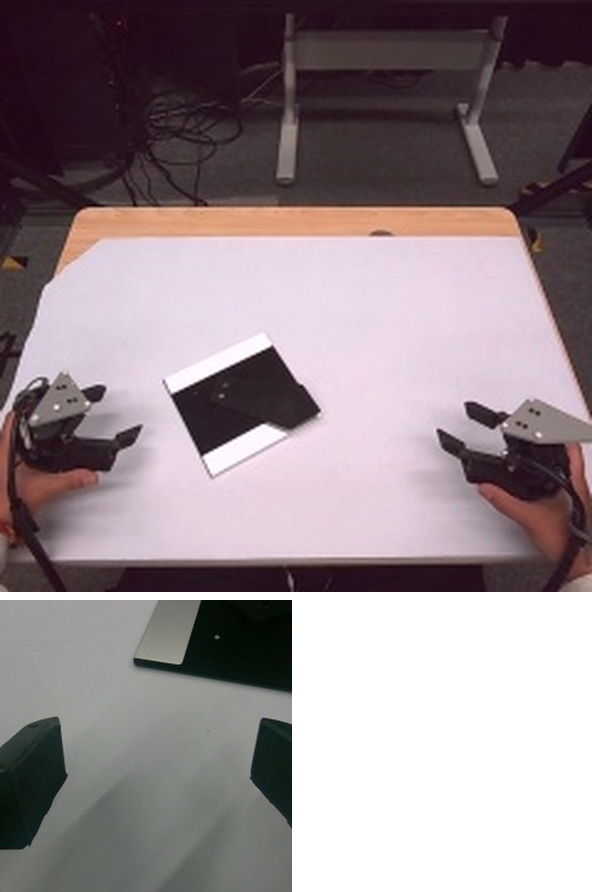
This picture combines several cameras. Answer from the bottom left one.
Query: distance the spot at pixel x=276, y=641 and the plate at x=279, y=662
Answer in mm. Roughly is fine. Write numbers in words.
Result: Nineteen millimetres
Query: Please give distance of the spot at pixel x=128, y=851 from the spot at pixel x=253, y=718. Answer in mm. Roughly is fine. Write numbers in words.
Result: Ninety-one millimetres
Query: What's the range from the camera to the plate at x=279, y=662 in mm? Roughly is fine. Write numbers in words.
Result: One hundred fifty-six millimetres
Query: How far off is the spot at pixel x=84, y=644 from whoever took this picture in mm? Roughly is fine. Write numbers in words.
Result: One hundred seventy-six millimetres
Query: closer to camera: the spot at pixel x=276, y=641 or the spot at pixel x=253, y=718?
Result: The spot at pixel x=253, y=718
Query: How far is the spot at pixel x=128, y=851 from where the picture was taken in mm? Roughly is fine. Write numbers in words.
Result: One hundred eight millimetres
